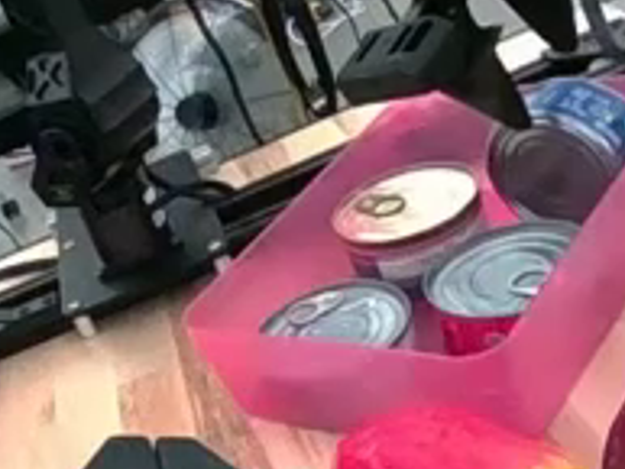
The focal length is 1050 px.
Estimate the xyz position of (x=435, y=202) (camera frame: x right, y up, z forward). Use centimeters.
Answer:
(6.7, 1.8, 64.4)

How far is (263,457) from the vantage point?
21.88 inches

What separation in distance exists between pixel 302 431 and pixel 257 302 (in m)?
0.084

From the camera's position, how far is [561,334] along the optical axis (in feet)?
1.688

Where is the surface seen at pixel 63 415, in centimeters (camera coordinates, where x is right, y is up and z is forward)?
(-15.6, -11.5, 65.0)

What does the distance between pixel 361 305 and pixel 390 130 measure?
170 millimetres

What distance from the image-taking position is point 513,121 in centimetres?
59.1

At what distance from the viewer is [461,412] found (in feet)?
1.534

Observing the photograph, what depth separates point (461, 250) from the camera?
61.2cm

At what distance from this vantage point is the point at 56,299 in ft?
2.458

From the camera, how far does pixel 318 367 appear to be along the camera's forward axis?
0.520 metres

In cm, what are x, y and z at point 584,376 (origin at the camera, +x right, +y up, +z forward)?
(12.4, -6.8, 53.9)

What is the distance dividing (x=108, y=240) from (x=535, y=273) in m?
0.305

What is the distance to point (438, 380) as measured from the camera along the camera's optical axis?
48.3cm

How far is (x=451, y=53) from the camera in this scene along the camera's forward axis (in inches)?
20.37

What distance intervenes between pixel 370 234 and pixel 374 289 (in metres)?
0.043

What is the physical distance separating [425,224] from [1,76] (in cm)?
72.8
